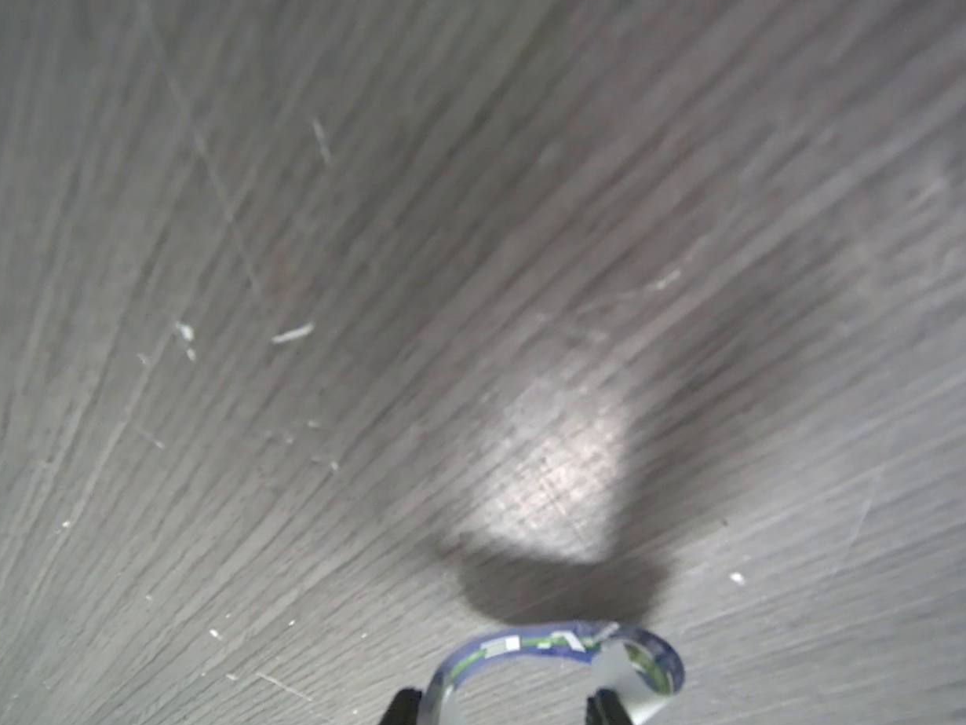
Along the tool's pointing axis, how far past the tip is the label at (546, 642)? Around 1.1 centimetres to go.
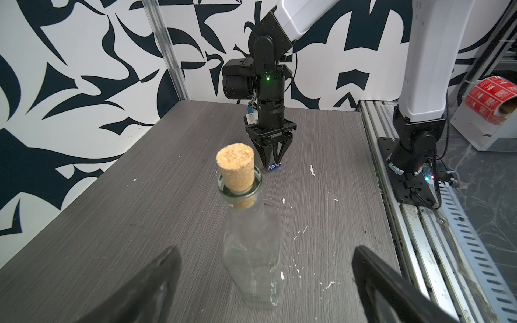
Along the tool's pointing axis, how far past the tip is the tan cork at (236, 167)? Around 2.6 centimetres to go.
